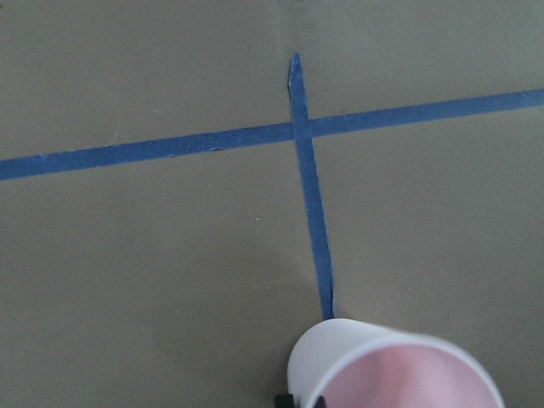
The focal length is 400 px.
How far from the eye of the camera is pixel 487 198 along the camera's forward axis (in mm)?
245

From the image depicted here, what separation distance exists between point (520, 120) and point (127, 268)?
25.3 centimetres

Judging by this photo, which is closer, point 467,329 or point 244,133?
point 244,133

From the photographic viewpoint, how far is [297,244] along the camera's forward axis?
22.5cm

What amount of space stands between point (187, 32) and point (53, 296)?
0.16 m

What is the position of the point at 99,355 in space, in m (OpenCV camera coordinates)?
(-0.091, 0.079, 0.208)

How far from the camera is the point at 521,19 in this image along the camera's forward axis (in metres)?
0.25

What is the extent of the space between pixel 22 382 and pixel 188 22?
0.21 metres

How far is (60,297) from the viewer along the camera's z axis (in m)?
0.20

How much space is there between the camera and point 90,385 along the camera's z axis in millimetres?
207

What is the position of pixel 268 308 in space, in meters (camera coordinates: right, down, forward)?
(-0.002, 0.058, 0.222)

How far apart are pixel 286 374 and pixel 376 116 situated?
15.8 cm

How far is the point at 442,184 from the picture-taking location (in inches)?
9.44

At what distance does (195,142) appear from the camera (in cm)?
21.6

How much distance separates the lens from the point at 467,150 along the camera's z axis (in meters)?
0.24

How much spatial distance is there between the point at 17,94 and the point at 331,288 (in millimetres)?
197

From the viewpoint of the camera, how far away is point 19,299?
0.20 metres

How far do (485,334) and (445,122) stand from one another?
0.13 metres

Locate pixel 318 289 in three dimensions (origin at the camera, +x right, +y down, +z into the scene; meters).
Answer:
(0.026, 0.048, 0.226)

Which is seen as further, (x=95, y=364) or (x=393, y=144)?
(x=393, y=144)
